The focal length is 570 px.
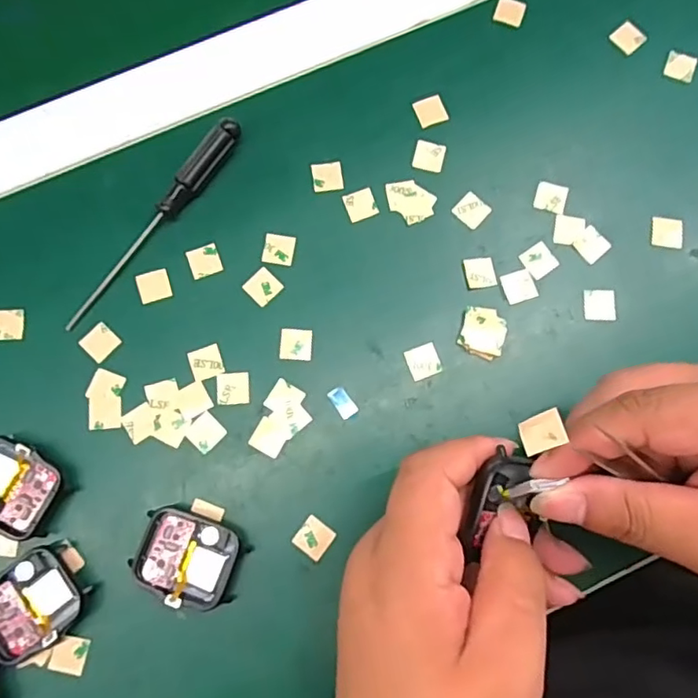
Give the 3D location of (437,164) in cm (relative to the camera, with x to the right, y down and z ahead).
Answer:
(4.7, -9.8, 30.3)

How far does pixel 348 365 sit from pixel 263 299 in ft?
0.18

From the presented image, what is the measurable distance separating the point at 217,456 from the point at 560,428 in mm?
158

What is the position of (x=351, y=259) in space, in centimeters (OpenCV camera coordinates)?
(0.1, -4.6, 29.3)

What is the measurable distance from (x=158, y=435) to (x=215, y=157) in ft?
0.47

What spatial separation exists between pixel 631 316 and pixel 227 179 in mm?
219

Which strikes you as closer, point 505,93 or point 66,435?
point 66,435

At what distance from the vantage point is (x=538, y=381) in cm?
28.3

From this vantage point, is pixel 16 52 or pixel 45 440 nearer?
pixel 45 440

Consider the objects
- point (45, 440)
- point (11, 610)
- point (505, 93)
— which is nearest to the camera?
point (11, 610)

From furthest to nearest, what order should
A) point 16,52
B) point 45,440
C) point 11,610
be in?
point 16,52 → point 45,440 → point 11,610

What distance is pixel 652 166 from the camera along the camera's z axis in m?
0.30

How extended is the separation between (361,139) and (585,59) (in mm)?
133

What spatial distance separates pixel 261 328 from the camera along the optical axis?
11.26 inches

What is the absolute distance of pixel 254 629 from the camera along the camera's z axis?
0.26 metres

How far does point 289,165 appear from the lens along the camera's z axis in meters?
0.30

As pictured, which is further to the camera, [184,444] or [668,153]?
[668,153]

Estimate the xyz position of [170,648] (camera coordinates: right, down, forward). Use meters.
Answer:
(-0.081, 0.136, 0.258)

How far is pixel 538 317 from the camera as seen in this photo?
0.943 feet

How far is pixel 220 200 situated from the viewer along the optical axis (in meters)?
0.30

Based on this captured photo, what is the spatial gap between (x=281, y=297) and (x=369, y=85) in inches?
4.96

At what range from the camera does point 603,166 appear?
0.990 feet

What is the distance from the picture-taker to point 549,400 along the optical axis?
28.0 centimetres
